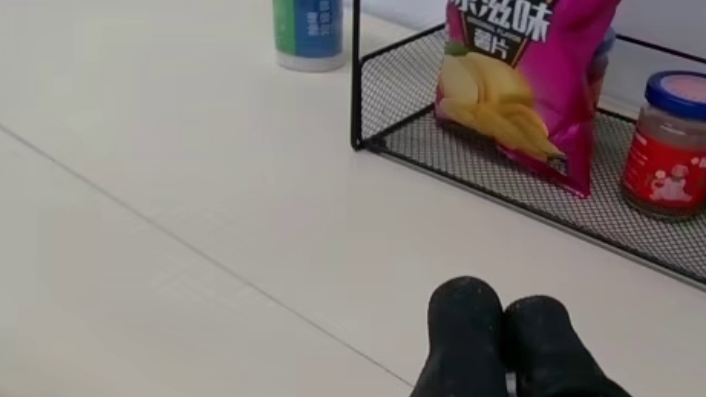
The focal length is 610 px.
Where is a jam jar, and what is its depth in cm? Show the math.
Position in the image: (691, 112)
Edge pixels: (662, 215), (700, 74)
Size in the image = sqrt((700 - 662)^2 + (215 - 74)^2) = 146 px
Actual size: about 8.9 cm
Distance from the camera = focal length * actual size / size in the image = 610 * 8.9 / 146 = 37.2 cm
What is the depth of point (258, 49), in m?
0.550
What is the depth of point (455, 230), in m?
0.366
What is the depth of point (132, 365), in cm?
26.4
